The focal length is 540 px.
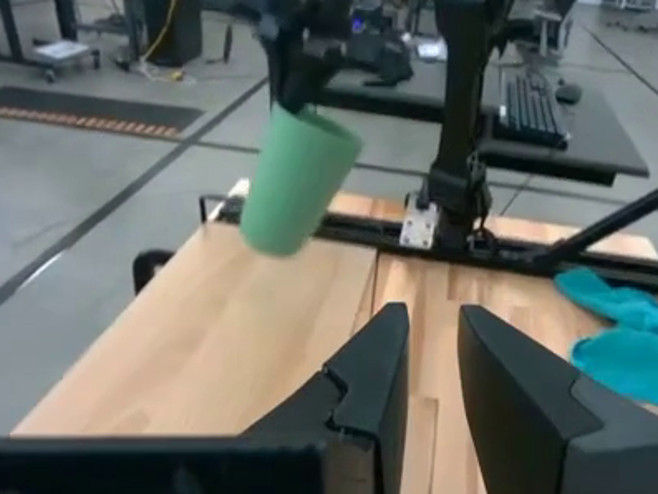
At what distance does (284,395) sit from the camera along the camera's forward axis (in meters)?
0.404

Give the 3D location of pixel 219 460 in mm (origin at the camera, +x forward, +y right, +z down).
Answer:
(36, -7, 14)

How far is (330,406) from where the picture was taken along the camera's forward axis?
6.5cm

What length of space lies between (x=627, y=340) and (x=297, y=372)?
1.472 ft

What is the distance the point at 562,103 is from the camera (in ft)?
4.514

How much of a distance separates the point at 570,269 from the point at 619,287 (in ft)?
0.246

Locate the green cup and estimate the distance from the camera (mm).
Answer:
(294, 178), 467 mm

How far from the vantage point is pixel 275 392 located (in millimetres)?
408

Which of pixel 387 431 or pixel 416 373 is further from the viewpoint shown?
pixel 416 373

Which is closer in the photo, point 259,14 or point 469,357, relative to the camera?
point 469,357

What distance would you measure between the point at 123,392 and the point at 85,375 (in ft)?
0.123

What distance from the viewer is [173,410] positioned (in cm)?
39.7

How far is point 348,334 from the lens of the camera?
46.4 cm

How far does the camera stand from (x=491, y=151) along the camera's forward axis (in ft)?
3.643

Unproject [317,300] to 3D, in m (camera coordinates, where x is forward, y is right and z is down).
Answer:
(0.504, -0.009, 0.050)

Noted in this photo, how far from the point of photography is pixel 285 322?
47.8 cm

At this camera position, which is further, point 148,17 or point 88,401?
point 148,17

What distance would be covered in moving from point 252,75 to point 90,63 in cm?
127.3
